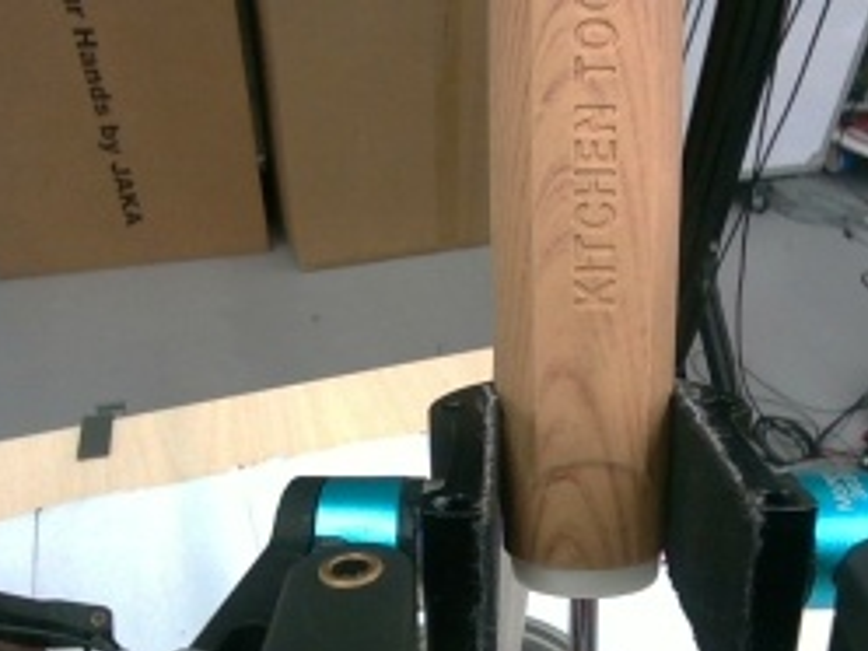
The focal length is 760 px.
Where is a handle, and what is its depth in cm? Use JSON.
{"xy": [582, 78], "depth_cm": 8.7}
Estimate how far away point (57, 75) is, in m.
1.499
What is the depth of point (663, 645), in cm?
43.2
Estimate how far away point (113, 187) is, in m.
1.685
